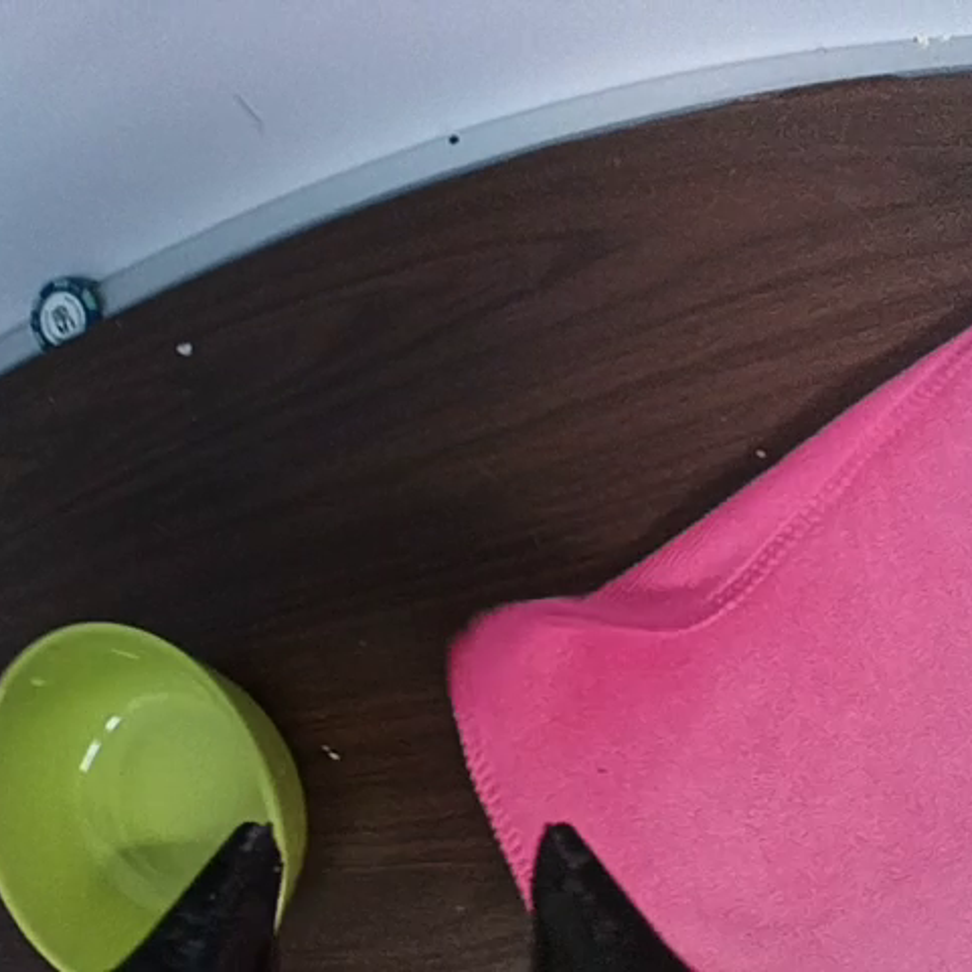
Question: If only the left half of the picture were blacked out, would the small white label at [61, 318] be mostly blacked out too?
Answer: yes

Question: Is the green bowl at [120, 758]'s pixel x-coordinate greater than half the image width?
Answer: no

